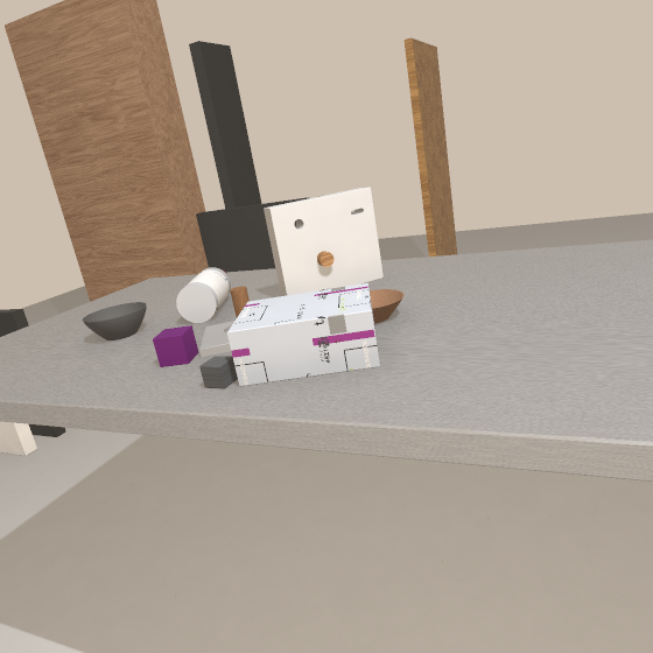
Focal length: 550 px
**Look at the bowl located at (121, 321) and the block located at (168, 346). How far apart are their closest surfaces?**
about 14cm

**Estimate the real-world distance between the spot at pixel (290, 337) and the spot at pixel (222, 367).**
about 8cm

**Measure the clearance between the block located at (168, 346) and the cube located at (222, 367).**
about 8cm

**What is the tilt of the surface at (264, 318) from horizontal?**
about 0 deg

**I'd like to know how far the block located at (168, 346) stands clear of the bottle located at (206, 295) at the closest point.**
about 14cm

